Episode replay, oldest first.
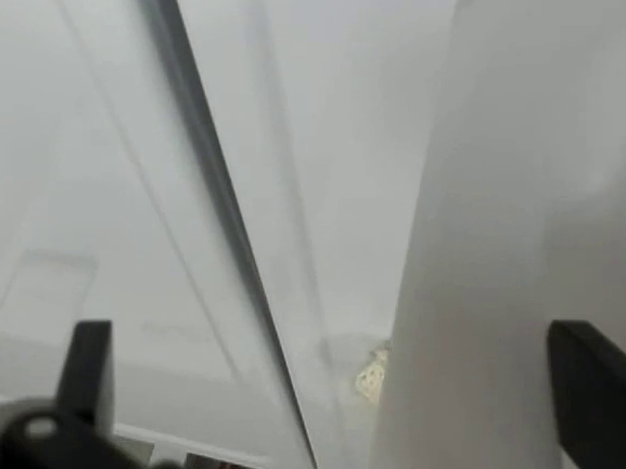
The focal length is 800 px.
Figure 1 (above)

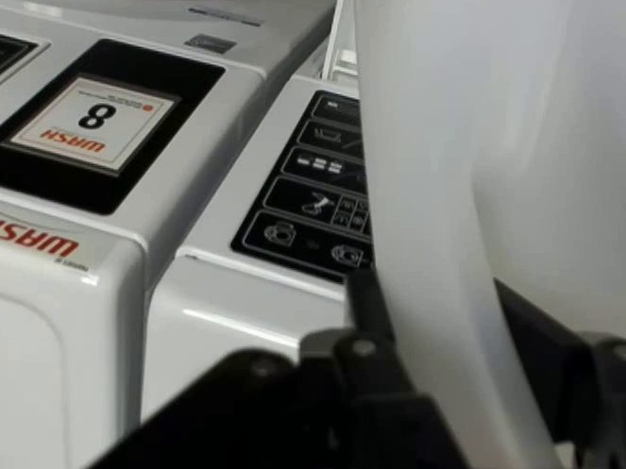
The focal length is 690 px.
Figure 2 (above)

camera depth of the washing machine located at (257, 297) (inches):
14.7
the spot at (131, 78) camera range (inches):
20.6
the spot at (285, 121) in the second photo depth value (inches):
20.0
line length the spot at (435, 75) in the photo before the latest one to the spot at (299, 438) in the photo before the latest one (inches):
17.3
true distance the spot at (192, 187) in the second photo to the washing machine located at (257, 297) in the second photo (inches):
4.2
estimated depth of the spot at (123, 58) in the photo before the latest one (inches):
12.6
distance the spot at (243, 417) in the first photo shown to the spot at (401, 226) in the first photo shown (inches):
13.3
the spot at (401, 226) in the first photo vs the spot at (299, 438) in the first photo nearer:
spot at (401, 226) in the first photo
